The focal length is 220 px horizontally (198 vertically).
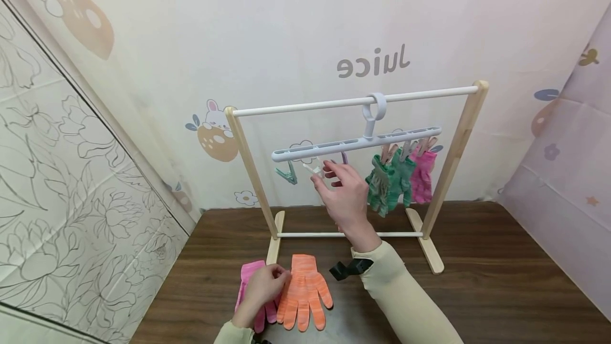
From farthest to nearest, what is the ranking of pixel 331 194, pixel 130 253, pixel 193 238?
1. pixel 193 238
2. pixel 130 253
3. pixel 331 194

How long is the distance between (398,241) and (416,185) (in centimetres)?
19.4

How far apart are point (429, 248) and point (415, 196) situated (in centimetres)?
15.6

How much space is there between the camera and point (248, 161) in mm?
494

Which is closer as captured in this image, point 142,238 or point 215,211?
point 142,238

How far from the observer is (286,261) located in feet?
2.003

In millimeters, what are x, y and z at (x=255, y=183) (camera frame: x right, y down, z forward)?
(-101, 30, 533)

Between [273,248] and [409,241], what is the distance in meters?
0.388

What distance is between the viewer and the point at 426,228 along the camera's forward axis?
585 mm

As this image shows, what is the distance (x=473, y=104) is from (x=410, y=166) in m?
0.174

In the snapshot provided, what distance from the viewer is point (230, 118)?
41.4cm

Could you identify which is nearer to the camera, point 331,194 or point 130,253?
point 331,194

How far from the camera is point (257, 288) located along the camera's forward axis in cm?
47.9

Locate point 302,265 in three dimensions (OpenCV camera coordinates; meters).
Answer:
(0.014, 0.275, 0.592)

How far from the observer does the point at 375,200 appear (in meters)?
0.575

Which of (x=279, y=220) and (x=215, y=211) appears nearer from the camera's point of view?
(x=279, y=220)

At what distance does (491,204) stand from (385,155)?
1.468 feet

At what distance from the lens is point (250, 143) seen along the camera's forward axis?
65.1 centimetres

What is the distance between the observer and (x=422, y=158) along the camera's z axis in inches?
20.73

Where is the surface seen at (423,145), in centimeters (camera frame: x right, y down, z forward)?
(28.5, -6.8, 50.4)

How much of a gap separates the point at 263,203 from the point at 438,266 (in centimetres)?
46.7

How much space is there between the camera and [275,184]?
733mm

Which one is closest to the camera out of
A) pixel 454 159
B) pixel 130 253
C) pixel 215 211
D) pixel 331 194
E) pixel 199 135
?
pixel 331 194
